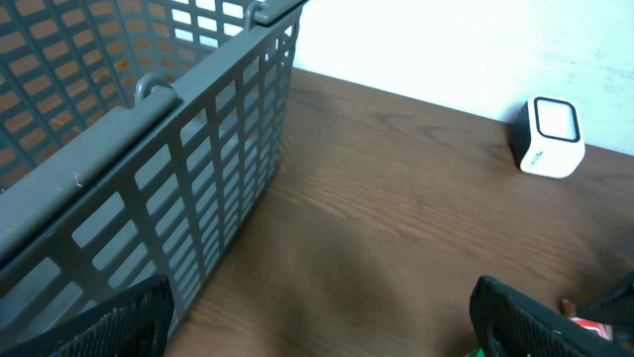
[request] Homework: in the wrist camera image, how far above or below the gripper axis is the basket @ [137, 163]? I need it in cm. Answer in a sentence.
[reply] The TCP, moving up or down in the tool frame to center on the basket @ [137, 163], needs to go 2.1 centimetres up.
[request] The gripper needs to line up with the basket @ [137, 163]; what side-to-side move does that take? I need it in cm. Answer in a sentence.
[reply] Compared with the fingertips, the basket @ [137, 163] sits off to the side by 7.4 centimetres to the left.
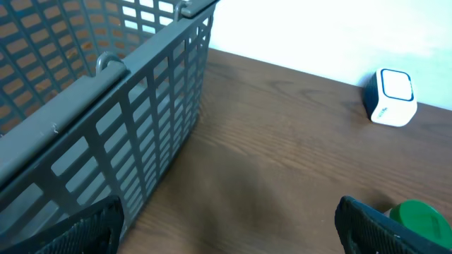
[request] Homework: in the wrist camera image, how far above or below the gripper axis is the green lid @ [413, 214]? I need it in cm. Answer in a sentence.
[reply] The TCP, moving up or down in the tool frame to center on the green lid @ [413, 214], needs to go 16.7 centimetres down.
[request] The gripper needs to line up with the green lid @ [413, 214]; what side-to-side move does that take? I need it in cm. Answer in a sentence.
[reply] Compared with the fingertips, the green lid @ [413, 214] sits off to the side by 25.0 centimetres to the right.
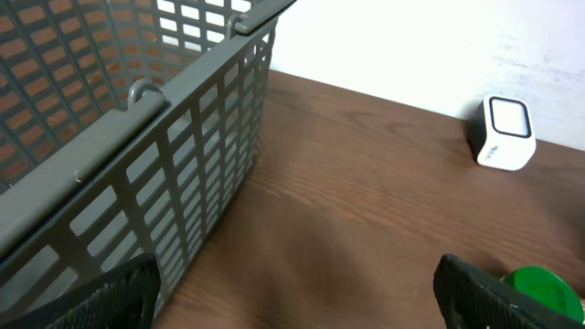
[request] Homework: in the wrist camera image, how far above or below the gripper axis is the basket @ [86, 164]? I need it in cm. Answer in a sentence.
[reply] The TCP, moving up or down in the tool frame to center on the basket @ [86, 164], needs to go 2.4 centimetres up.
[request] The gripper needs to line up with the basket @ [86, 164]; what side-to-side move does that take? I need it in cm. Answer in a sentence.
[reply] Compared with the fingertips, the basket @ [86, 164] sits off to the side by 7.7 centimetres to the left.
